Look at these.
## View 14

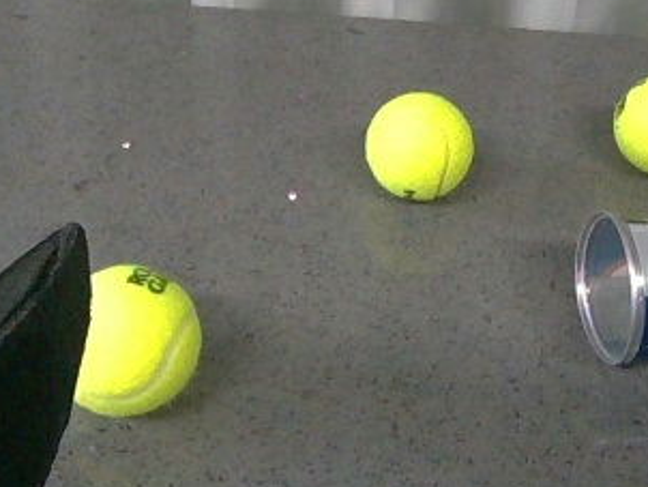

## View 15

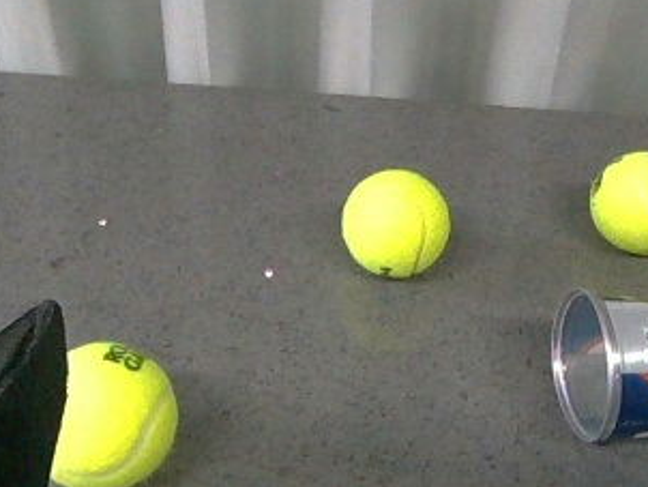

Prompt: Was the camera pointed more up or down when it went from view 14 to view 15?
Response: up

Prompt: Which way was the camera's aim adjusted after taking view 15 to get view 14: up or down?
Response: down

